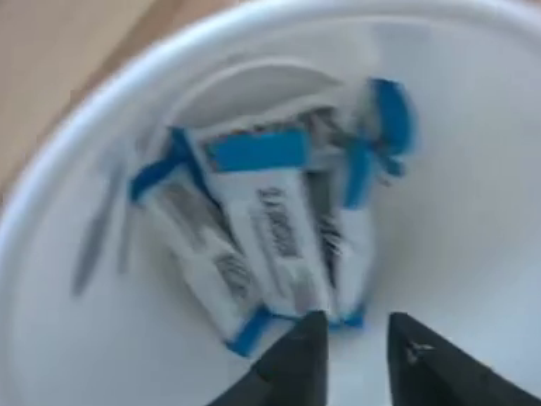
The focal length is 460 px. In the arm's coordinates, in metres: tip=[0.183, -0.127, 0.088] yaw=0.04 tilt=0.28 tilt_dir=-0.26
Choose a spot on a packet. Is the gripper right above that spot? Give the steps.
Packet: at (259, 159)
Spot straight below the gripper: (303, 240)
Offset right in the image ~ -0.014 m
Offset up in the image ~ 0.030 m
Image right, in the arm's axes = (cos(yaw), sin(yaw)) = (cos(0.04), sin(0.04)) = (0.999, 0.040)
Image up, in the arm's axes = (-sin(yaw), cos(yaw)) = (-0.040, 0.999)
Move = offset right * image right + offset up * image up = -0.014 * (0.999, 0.040) + 0.030 * (-0.040, 0.999) = (-0.015, 0.029) m
Target = tip + move = (0.183, -0.127) + (-0.015, 0.029) = (0.168, -0.098) m
Length of the move = sqrt((-0.015)**2 + 0.029**2) = 0.033 m
Lined up (within 0.02 m)? 0.033 >= 0.02, so no
